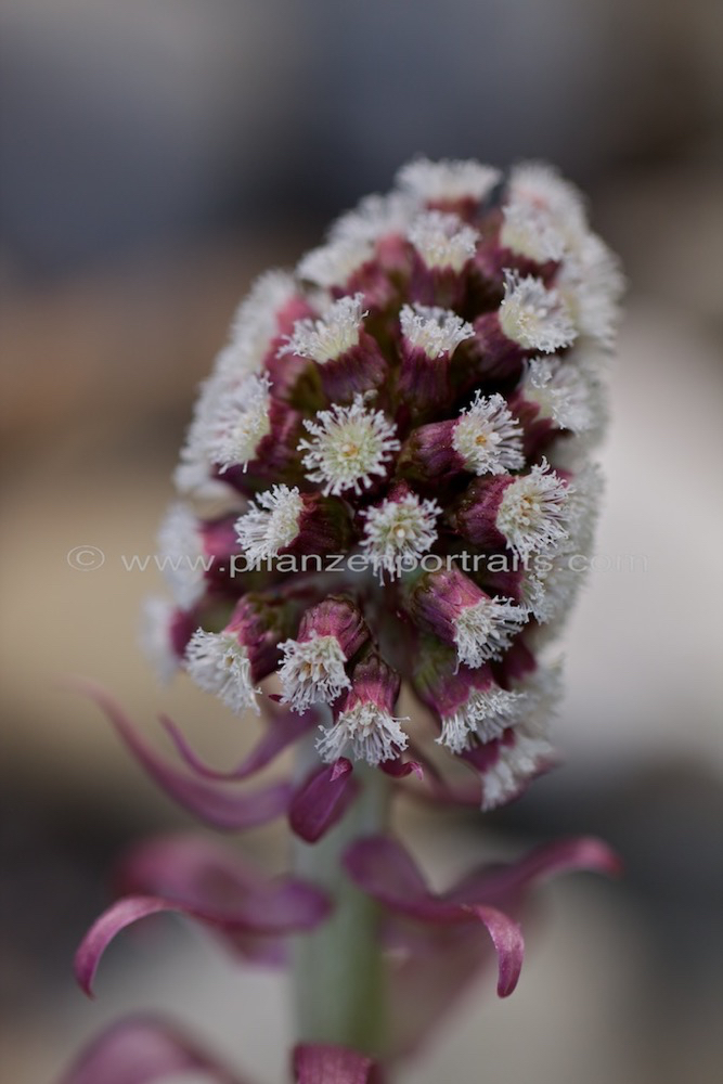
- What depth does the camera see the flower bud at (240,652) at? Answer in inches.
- 5.1 in, roughly.
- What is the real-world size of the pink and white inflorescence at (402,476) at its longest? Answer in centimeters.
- I make the pink and white inflorescence at (402,476) about 5.3 cm.
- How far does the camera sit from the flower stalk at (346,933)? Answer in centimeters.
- That's 15.3 cm.
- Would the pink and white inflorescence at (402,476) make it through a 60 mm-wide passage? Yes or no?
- yes
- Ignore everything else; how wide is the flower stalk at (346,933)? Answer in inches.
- Probably around 0.3 in.
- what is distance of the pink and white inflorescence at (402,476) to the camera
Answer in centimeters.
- 12.9 cm or so.
